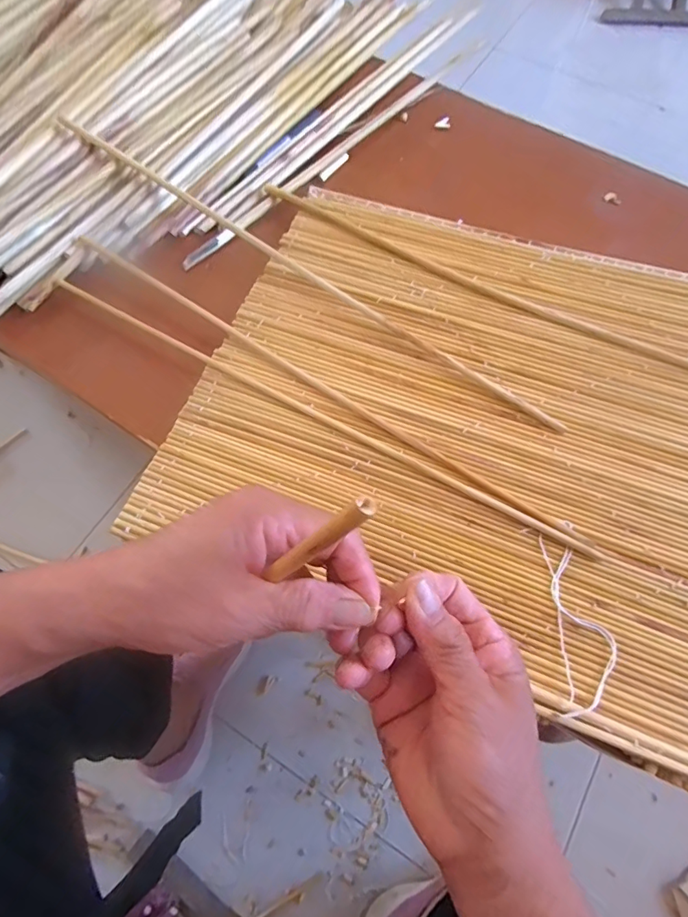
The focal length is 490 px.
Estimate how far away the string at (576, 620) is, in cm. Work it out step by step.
Edges: (568, 549), (585, 716)
Actual size ≈ 12.0 cm
Size in pixels = √((585 - 568)² + (716 - 549)²) = 168 px
Depth = focal length × actual size / size in pixels = 490 × 12.0 / 168 = 35.0 cm
